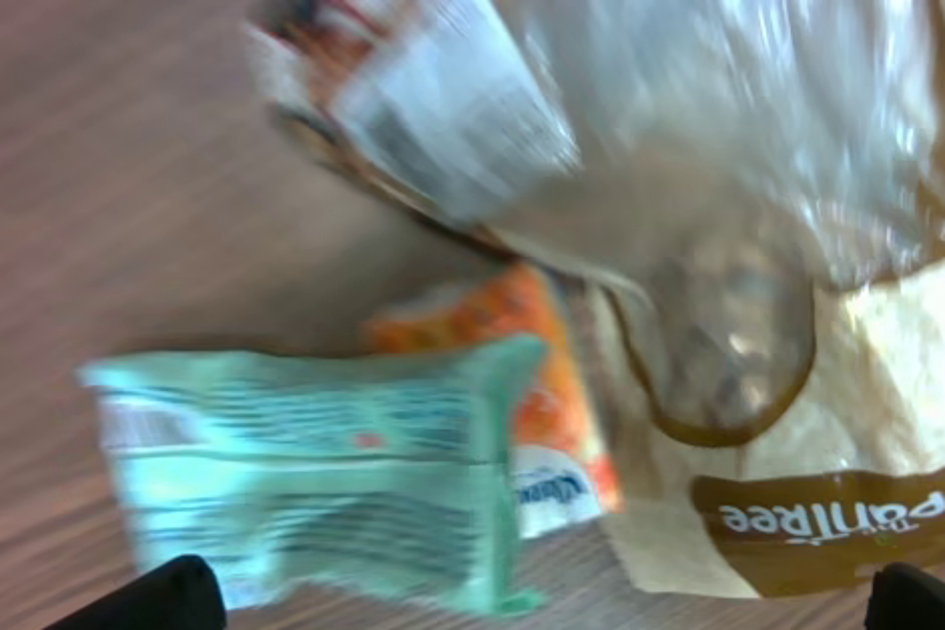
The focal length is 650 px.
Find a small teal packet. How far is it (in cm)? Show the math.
Position in the image: (309, 470)
Endpoints: (311, 360), (322, 584)
Size in the image = sqrt((322 - 311)**2 + (584 - 360)**2) = 224 px
Physical size ~ 6.4 cm
Depth = focal length * physical size / size in the image = 650 * 6.4 / 224 = 18.6 cm
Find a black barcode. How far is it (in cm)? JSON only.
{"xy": [139, 424], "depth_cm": 17.9}
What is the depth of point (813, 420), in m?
0.147
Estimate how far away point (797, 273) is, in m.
0.128
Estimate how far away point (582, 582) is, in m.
0.227
